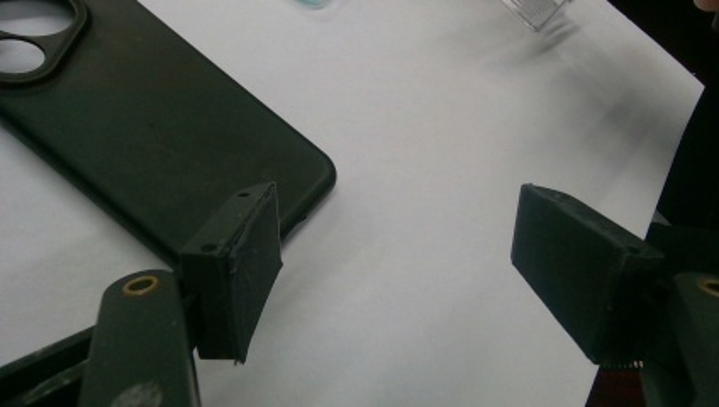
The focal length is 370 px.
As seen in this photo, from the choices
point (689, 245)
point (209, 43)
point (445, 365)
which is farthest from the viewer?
point (689, 245)

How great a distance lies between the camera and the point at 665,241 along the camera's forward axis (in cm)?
28.2

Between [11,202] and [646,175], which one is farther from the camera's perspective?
[646,175]

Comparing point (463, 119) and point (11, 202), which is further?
point (463, 119)

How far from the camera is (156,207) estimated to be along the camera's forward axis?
0.128 meters

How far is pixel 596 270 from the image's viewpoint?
0.076m

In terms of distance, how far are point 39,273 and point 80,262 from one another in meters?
0.010

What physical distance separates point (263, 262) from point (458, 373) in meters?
0.108

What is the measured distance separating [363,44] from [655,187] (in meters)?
0.259

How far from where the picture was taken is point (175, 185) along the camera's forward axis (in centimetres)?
13.4

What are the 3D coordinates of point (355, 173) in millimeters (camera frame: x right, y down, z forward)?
(-2, -15, 182)

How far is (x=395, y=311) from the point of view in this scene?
0.155 m

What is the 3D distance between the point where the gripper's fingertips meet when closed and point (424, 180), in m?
0.091

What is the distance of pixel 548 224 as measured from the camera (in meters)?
0.092

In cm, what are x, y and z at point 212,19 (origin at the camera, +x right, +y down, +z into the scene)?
(-7.8, -9.8, 19.4)

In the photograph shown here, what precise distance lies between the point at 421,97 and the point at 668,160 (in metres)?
0.258

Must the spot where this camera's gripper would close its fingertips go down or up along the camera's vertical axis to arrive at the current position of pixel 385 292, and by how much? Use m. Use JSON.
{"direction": "down", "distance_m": 0.036}

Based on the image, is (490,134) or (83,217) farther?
(490,134)

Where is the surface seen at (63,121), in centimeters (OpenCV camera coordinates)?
(-10.5, -2.9, 12.9)

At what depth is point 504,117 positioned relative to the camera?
25.7cm

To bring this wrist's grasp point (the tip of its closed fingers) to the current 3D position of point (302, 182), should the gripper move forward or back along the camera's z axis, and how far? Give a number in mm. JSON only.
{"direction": "forward", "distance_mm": 44}

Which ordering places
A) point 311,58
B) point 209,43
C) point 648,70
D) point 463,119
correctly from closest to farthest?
point 209,43 < point 311,58 < point 463,119 < point 648,70

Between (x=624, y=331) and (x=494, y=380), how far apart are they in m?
0.097

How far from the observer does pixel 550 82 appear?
1.013 feet

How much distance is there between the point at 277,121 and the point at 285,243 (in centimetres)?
5.6

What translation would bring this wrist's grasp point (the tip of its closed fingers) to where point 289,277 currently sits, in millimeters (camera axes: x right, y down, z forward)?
(-38, 27, 33)

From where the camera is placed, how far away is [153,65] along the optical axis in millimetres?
154
